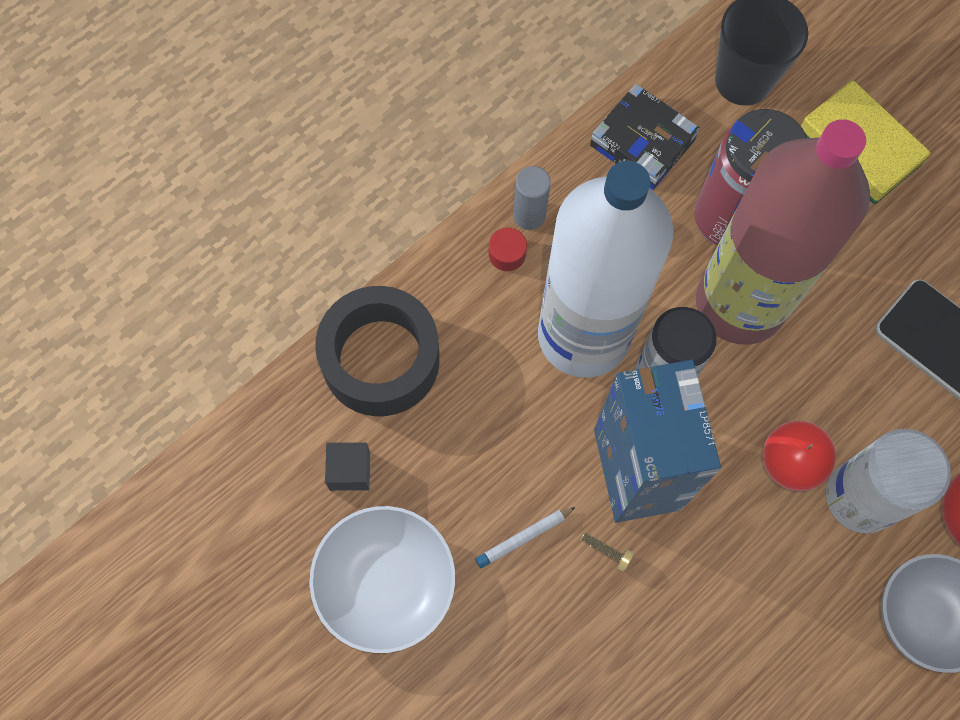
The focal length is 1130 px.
| foreground pick, the bottle at <602, 270> vs the box at <644, 134> | the bottle |
| the bottle at <602, 270> → the sponge at <883, 133> length | 44.3 centimetres |
| point <337, 443> ↔ the box at <644, 134> distance | 42.2 centimetres |
| point <714, 139> to point <657, 482> straight line | 42.8 centimetres |
